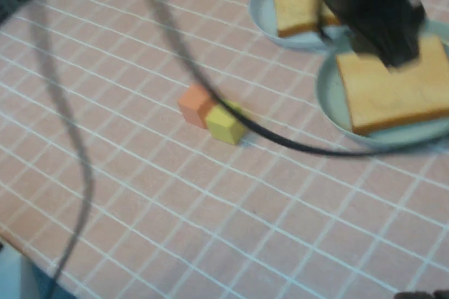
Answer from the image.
the yellow cube near (226, 130) measured width (inches) = 2
the yellow cube near (226, 130) depth (from camera) (inches) = 23
the orange cube near (194, 103) camera range (inches) = 24
